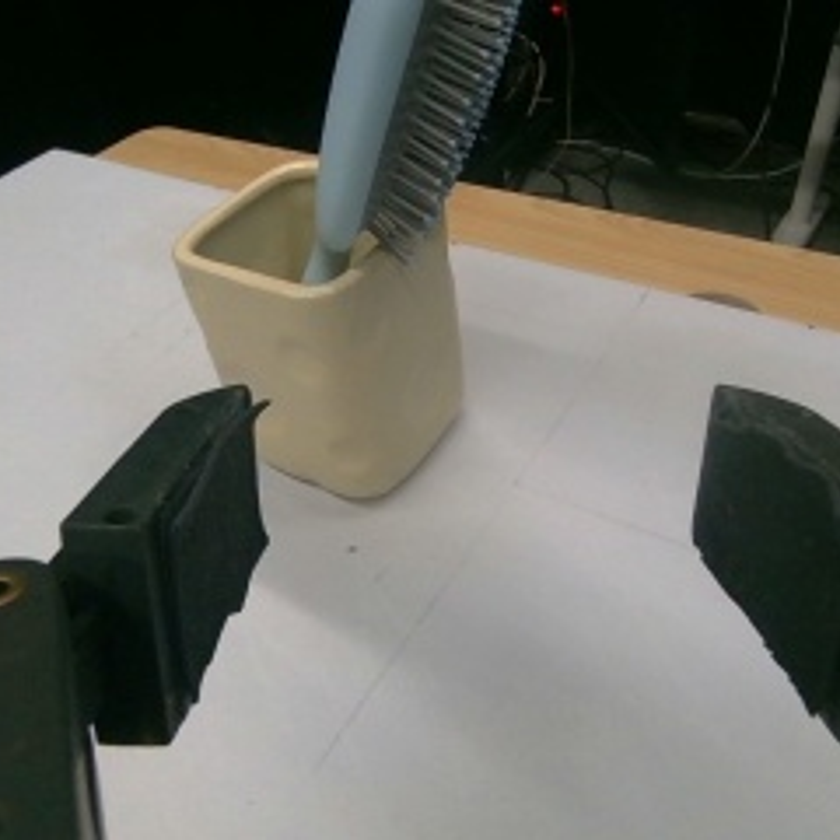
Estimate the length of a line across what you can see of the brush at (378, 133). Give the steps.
True span ~ 4.2 cm
Edge pixels: (325, 120), (464, 155)
Apparent span = sqrt((464 - 325)**2 + (155 - 120)**2) = 143 px
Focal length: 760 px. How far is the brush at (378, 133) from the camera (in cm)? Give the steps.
Depth = focal length * true span / apparent span = 760 * 4.2 / 143 = 22.3 cm
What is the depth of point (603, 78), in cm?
177.3
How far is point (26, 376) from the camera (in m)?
0.408
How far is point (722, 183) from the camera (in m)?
1.752
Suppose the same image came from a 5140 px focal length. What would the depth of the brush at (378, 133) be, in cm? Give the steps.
Depth = focal length * true span / apparent span = 5140 * 4.2 / 143 = 151.0 cm
